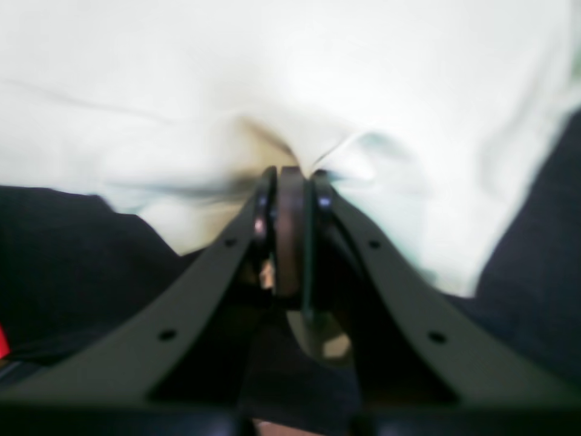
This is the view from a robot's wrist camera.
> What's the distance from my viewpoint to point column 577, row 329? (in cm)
17.4
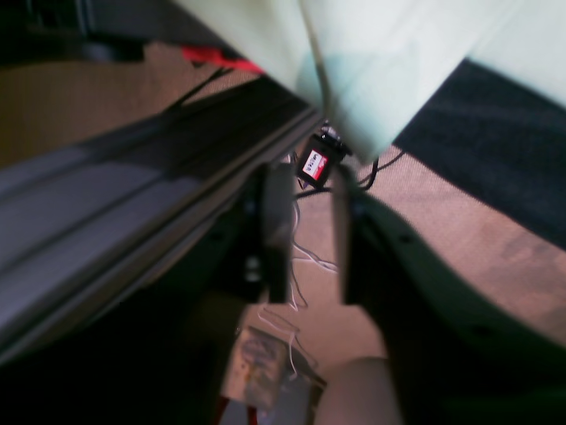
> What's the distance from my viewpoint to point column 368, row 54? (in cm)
11.3
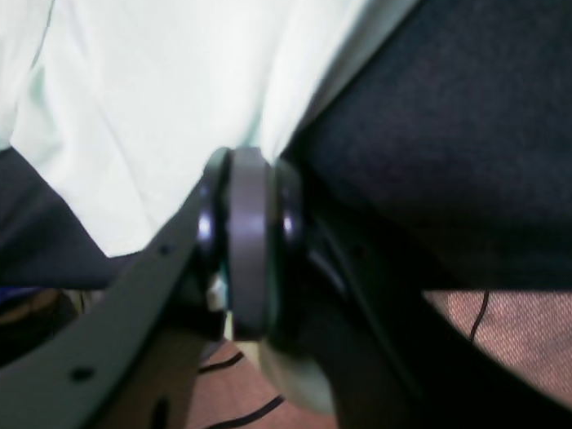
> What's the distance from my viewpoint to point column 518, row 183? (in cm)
10.7
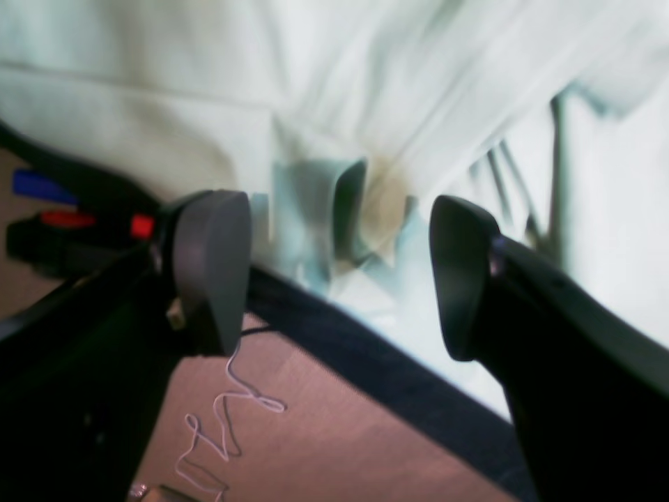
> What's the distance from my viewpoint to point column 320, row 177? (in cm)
16.7
